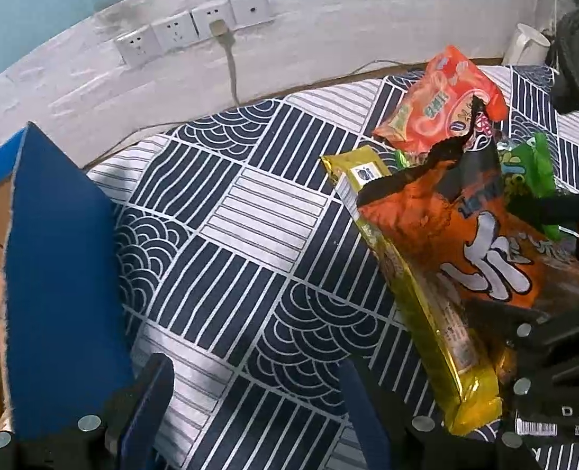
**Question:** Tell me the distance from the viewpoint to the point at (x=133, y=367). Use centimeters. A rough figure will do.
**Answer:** 18 cm

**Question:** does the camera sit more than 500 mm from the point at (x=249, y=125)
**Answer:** nope

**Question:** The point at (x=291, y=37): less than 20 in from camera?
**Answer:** nope

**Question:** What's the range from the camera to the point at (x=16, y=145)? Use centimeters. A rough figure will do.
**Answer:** 15 cm

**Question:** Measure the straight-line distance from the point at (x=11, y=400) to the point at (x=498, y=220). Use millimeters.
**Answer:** 213 mm

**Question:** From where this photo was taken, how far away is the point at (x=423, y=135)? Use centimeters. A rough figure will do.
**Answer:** 25 cm

